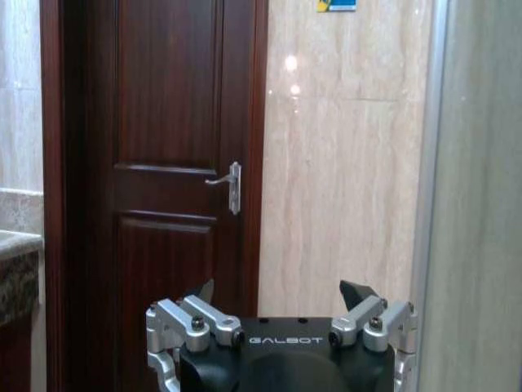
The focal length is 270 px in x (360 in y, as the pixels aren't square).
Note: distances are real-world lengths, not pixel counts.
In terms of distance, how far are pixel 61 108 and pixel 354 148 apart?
40.59 inches

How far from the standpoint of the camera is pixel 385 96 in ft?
2.71

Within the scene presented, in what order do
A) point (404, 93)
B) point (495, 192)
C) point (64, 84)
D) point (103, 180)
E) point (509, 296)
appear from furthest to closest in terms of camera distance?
point (103, 180), point (64, 84), point (404, 93), point (495, 192), point (509, 296)

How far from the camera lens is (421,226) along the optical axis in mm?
813

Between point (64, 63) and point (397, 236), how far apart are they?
4.058 feet

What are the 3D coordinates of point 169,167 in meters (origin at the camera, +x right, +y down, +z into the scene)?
(-0.358, -0.093, 1.031)

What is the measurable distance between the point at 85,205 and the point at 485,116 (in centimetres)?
133.2

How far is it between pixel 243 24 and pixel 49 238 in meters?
0.93

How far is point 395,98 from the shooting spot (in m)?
0.82

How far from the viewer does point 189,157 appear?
1.02m

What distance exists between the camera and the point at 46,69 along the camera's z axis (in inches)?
37.04

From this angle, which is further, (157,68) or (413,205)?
(157,68)

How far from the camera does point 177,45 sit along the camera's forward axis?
3.275 feet

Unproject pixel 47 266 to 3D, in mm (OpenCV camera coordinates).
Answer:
(-800, 188, 987)

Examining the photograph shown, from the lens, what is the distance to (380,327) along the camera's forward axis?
11.7 cm

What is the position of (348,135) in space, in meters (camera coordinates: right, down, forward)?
(0.273, -0.154, 0.845)

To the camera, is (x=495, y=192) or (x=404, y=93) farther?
(x=404, y=93)

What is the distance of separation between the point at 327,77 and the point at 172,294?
84.2cm

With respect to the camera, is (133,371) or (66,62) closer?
(66,62)

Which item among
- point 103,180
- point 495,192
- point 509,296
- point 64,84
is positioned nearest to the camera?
point 509,296

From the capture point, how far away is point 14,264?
905mm

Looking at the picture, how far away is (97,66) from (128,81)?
0.459 feet

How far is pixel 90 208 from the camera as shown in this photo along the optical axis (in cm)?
107.7
